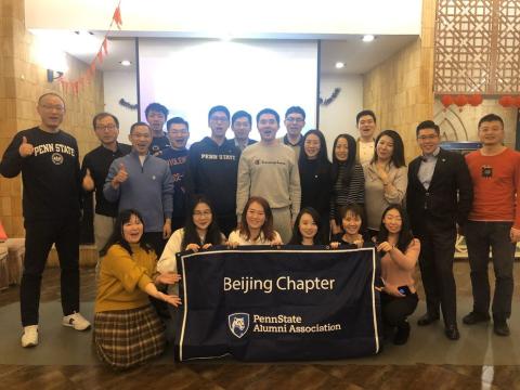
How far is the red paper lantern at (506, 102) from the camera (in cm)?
519.1
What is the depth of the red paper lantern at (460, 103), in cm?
521.9
